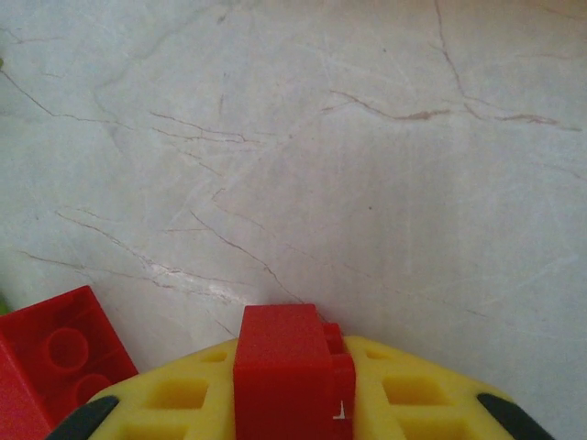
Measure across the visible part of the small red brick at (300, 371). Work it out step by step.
Actual size ≈ 2.3 cm
Edge pixels: (233, 371), (354, 371)
Apparent size = 354 − 233 = 121 px
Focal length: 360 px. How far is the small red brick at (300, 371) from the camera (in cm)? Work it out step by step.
Depth = focal length × actual size / apparent size = 360 × 2.3 / 121 = 6.8 cm
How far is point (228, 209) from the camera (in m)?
0.103
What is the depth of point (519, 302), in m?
0.087
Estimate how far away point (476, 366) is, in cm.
9.1
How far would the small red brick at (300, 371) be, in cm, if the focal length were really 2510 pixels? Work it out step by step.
Depth = focal length × actual size / apparent size = 2510 × 2.3 / 121 = 47.7 cm
